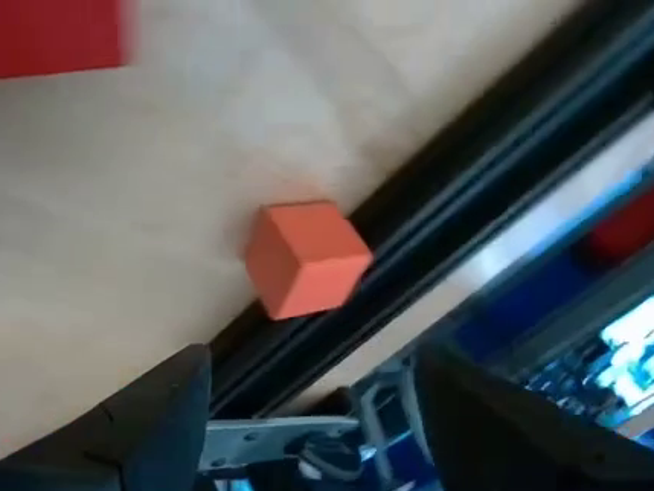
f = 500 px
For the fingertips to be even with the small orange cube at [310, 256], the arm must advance 6.3 cm.
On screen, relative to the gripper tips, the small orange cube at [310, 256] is higher.
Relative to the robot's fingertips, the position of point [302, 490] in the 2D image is lower.
